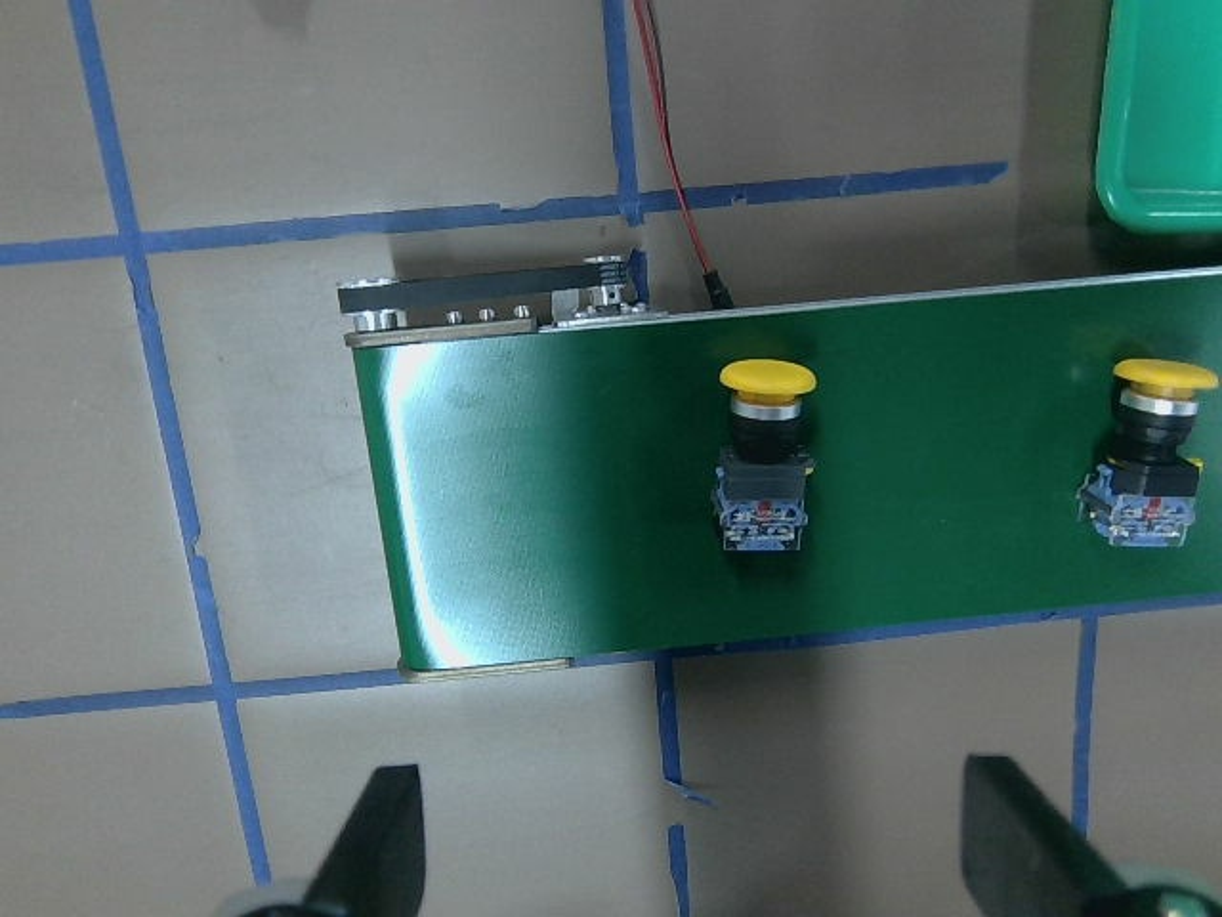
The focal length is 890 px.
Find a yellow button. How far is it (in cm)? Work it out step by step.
Pixel: (760, 381)
Edges: (722, 382), (816, 382)
Span in the image = 816 - 722 = 94 px
True span ≈ 3.8 cm
Distance = focal length * true span / span in the image = 890 * 3.8 / 94 = 36.0 cm
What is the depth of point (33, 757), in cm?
48.6
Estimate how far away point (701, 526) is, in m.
0.393
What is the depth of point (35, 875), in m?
0.505
